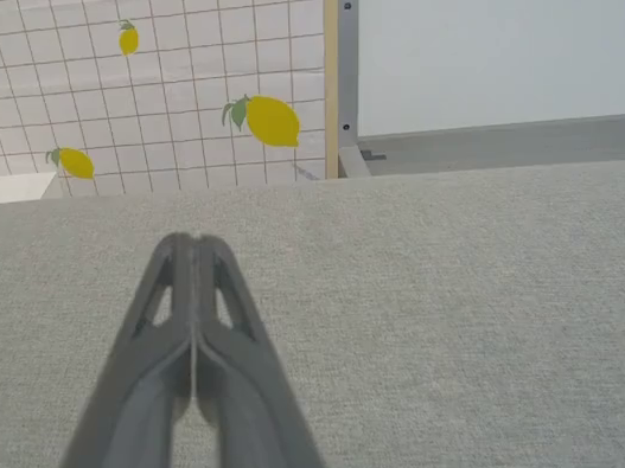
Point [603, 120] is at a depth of one hundred nine centimetres.
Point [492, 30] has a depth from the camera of ninety-eight centimetres.
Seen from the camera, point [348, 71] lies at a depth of ninety-seven centimetres.
